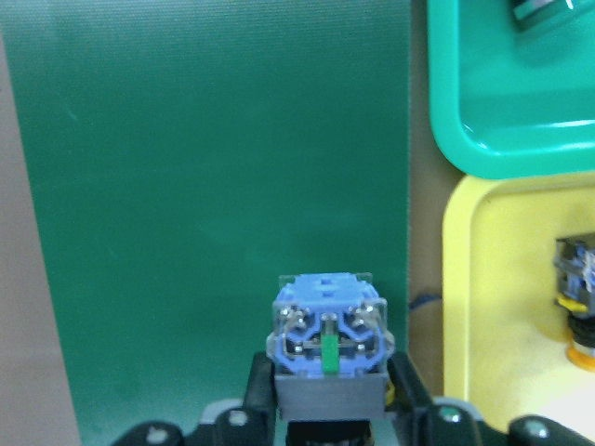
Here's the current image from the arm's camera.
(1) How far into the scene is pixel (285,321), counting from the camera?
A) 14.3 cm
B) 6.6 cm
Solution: A) 14.3 cm
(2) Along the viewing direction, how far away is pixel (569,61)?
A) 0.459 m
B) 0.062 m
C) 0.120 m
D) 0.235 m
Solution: D) 0.235 m
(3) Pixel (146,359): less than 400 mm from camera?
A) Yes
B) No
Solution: A) Yes
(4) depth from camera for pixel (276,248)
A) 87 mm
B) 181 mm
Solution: B) 181 mm
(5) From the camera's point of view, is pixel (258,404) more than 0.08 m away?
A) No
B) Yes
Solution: B) Yes
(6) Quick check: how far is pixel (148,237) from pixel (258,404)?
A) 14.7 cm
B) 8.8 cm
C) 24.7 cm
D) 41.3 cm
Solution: B) 8.8 cm
